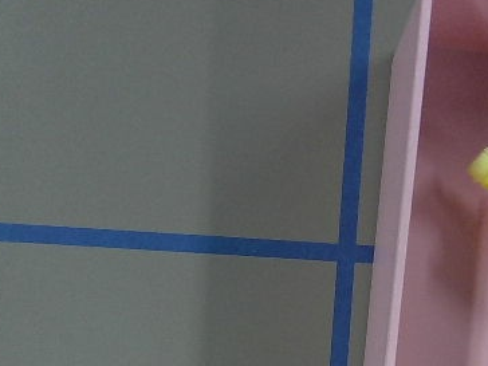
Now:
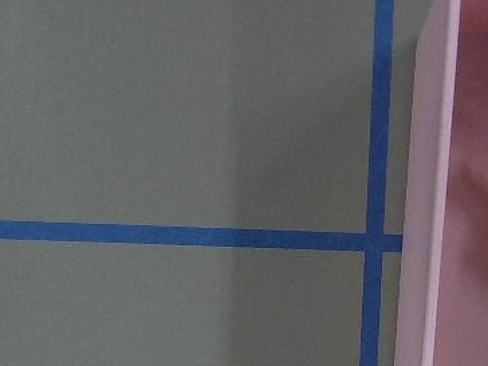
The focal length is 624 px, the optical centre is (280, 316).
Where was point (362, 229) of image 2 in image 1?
[335, 240]
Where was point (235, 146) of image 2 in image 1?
[212, 154]
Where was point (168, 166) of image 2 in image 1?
[145, 172]
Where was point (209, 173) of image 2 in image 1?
[186, 180]
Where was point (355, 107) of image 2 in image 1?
[332, 120]
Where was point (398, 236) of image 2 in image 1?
[370, 247]
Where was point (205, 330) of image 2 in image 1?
[179, 334]
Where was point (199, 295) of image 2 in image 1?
[173, 300]
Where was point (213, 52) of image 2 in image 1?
[192, 61]
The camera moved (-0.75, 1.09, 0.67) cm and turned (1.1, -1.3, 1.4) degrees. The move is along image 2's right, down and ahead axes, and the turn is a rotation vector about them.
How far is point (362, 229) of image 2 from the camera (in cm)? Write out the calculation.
Match in image 1: (335, 240)
Lens distortion: small
Corrected for the turn = (335, 240) rotated by (-1.1, 1.3, -1.4) degrees = (347, 250)
Disparity in y = 250 - 229 = 21 px
Pixels from centre = 250 - 316 = -66 px
Depth = (focal length * move down - pixels from centre * move ahead) / disparity = (624 * 1.09 - (-66) * 0.67) / 21 = (680.16 - (-44.22)) / 21 = 724.38 / 21 = 34.5 cm
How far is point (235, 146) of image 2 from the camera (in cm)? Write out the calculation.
Match in image 1: (212, 154)
Lens distortion: small
Corrected for the turn = (212, 154) rotated by (-1.1, 1.3, -1.4) degrees = (223, 169)
Disparity in y = 169 - 146 = 23 px
Pixels from centre = 169 - 316 = -147 px
Depth = (focal length * move down - pixels from centre * move ahead) / disparity = (624 * 1.09 - (-147) * 0.67) / 23 = (680.16 - (-98.49)) / 23 = 778.65 / 23 = 33.9 cm
